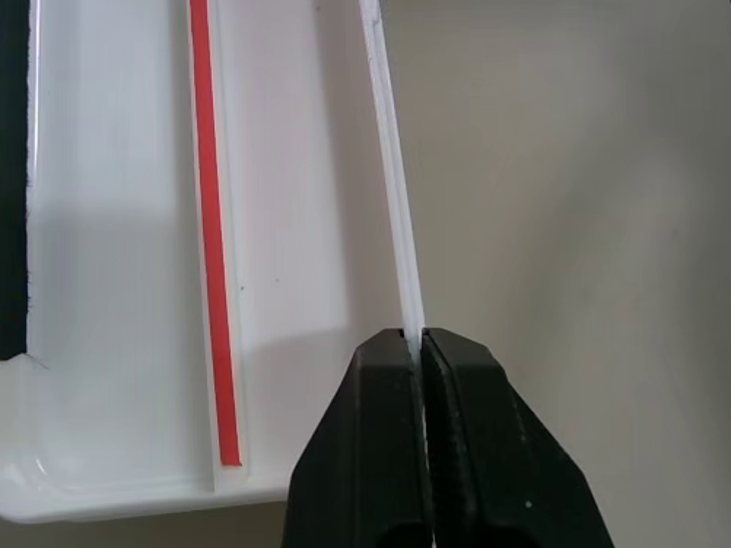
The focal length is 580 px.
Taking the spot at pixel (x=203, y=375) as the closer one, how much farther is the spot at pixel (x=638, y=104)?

About 0.024 metres.

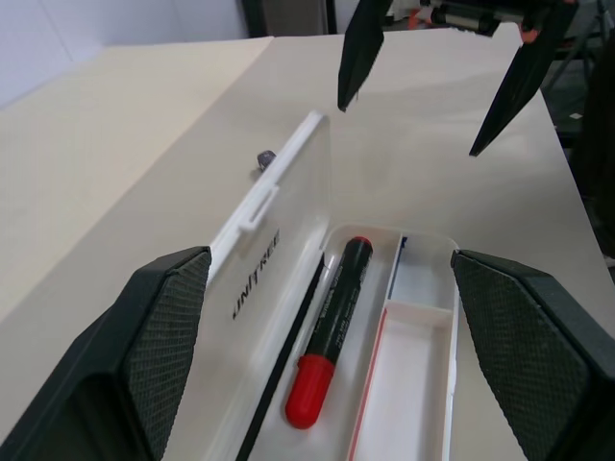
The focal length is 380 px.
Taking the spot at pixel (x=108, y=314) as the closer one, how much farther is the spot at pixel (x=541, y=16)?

About 0.122 metres.

